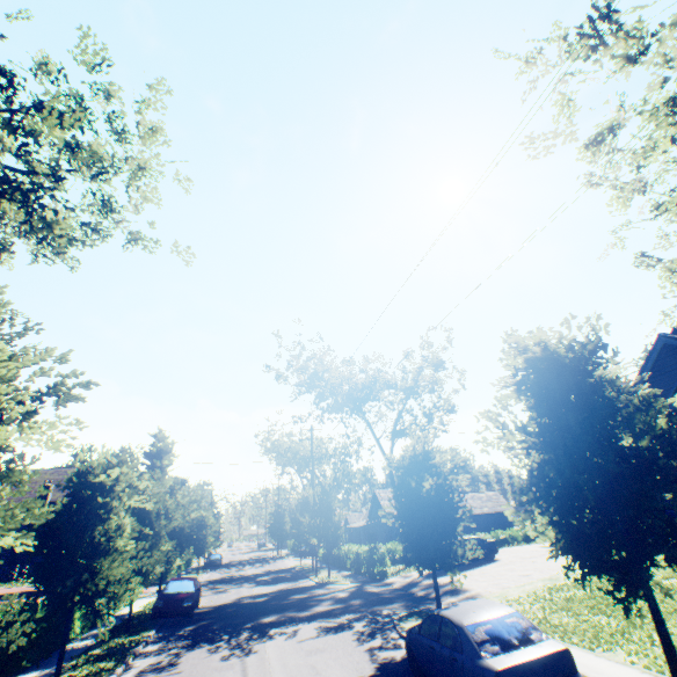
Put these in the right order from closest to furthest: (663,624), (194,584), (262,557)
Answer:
(663,624)
(194,584)
(262,557)

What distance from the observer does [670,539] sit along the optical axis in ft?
18.6

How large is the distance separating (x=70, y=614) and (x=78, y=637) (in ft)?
27.5

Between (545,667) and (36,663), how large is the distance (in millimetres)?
16669

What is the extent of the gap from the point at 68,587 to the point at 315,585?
19.0m

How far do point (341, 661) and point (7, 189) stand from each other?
48.4 feet

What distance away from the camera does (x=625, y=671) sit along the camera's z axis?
7.88 metres

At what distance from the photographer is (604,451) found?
6.30 m

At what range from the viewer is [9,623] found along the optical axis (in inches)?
501

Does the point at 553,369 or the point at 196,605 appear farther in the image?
the point at 196,605

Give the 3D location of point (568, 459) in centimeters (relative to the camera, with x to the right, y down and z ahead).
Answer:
(416, 220, 649)

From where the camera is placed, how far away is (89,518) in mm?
10909

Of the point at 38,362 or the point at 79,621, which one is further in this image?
the point at 79,621

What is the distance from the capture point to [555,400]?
657 cm

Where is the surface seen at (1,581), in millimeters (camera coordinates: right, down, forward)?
(-31480, 22886, 35608)

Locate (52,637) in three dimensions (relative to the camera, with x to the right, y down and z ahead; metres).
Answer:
(-10.41, 10.96, 13.77)

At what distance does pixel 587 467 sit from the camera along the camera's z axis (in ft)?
21.0

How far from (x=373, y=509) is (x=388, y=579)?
31.6 meters

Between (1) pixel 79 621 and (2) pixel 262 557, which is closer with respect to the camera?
(1) pixel 79 621

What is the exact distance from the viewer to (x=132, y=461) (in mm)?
12931

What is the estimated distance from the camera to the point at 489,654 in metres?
6.62

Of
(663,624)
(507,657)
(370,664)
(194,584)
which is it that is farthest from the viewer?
(194,584)

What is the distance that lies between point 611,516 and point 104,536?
12597mm
